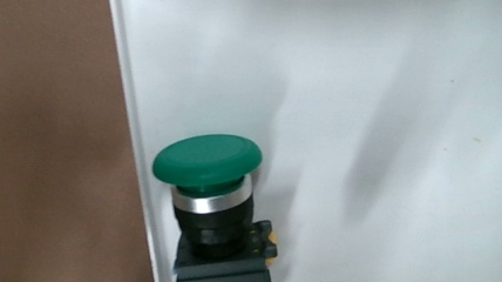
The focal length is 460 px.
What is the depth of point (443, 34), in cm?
17.3
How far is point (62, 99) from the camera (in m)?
0.26
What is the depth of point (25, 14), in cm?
24.8
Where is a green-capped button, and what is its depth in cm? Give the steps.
Location: (208, 165)
Edge pixels: (154, 172), (261, 158)
Size in pixels = sqrt((261 - 154)^2 + (172 - 158)^2) = 108 px
Real size: about 4.0 cm
Depth = focal length * real size / size in pixels = 460 * 4.0 / 108 = 17.0 cm
